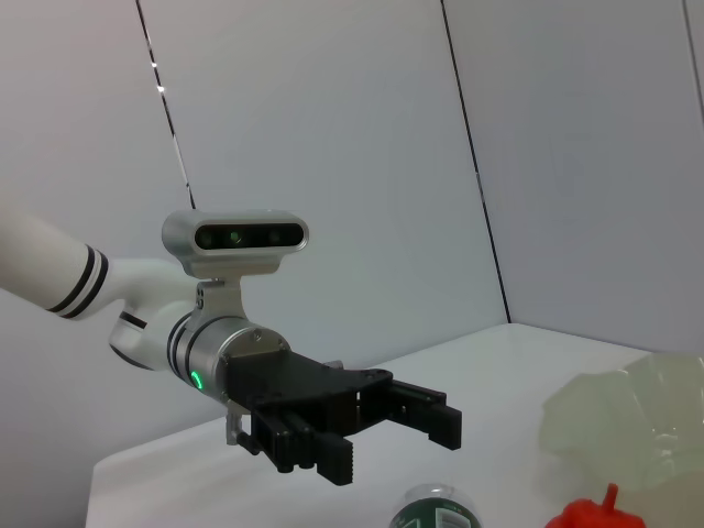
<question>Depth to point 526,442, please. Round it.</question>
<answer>59 cm</answer>
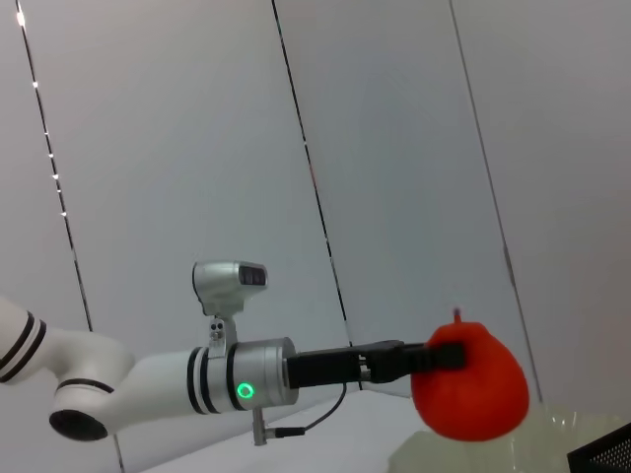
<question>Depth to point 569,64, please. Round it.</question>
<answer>58 cm</answer>
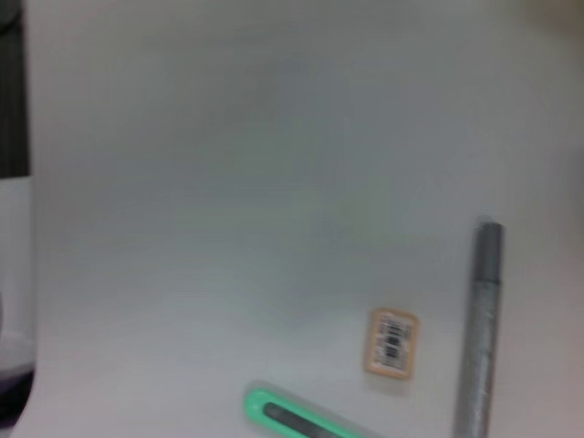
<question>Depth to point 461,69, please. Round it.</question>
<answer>34 cm</answer>
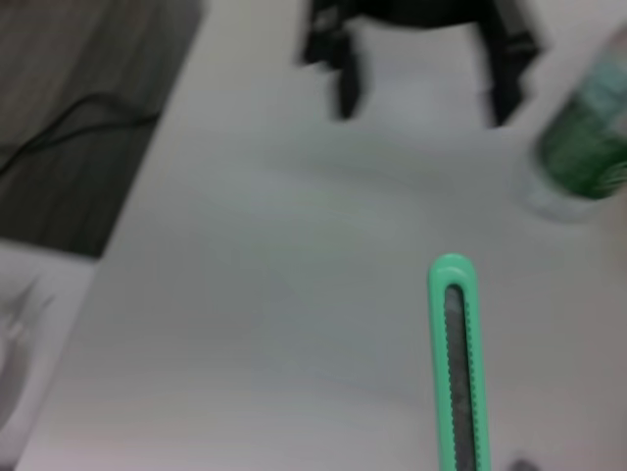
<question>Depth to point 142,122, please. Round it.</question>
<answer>140 cm</answer>
